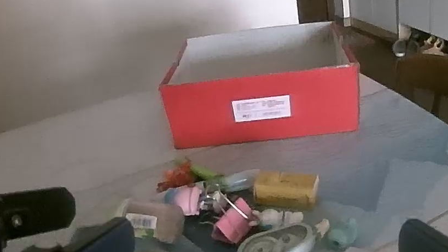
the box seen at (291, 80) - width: 27.0 centimetres
